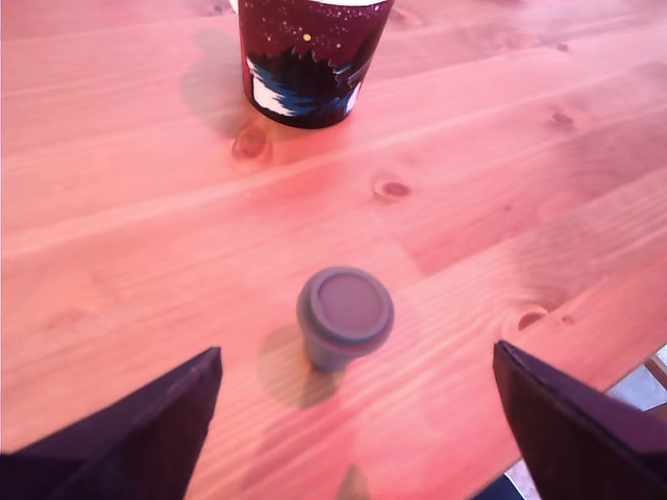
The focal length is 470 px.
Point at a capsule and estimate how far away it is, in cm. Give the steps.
Pixel: (344, 316)
Edge pixels: (318, 272), (365, 355)
Apparent span = √((365 - 318)² + (355 - 272)²) = 95 px
Physical span ≈ 3.4 cm
Distance from the camera = focal length · physical span / apparent span = 470 · 3.4 / 95 = 16.8 cm
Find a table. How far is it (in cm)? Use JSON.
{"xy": [126, 208], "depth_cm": 22.2}
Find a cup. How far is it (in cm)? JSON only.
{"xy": [311, 63], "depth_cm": 23.7}
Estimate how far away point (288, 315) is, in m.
0.208
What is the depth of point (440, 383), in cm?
20.5
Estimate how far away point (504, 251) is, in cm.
25.6
